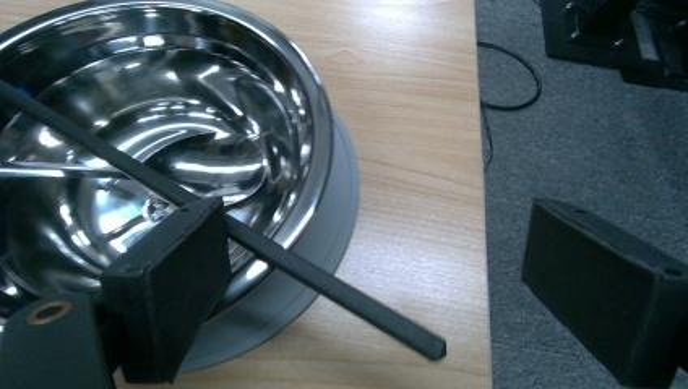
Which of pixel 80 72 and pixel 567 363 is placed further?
pixel 567 363

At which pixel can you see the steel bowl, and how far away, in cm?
(163, 138), 15.9 cm

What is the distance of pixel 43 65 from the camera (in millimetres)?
137

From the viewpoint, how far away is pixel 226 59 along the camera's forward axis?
154mm

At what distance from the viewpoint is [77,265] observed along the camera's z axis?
13.0 centimetres

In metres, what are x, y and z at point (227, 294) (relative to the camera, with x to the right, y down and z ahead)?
(-0.029, 0.025, 0.087)

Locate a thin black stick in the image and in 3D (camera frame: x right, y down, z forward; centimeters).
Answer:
(325, 279), at (-0.5, 2.3, 9.3)

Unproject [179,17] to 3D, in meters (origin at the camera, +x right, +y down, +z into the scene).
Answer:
(-0.068, -0.074, 0.145)

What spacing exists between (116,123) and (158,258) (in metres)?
0.13

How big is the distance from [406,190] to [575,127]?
1.07 m

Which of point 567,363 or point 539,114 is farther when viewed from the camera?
point 539,114

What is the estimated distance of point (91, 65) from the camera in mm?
147

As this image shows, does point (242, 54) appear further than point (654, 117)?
No

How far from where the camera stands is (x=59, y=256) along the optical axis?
0.423 ft

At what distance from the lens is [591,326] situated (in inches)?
2.85

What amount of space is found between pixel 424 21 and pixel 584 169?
37.27 inches

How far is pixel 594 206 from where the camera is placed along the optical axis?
0.90 metres

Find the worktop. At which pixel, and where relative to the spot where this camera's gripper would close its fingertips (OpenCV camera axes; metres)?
(406, 122), offset (0.025, -0.045, 0.076)

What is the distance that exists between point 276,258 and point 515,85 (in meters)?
1.15

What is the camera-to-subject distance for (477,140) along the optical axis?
0.19m
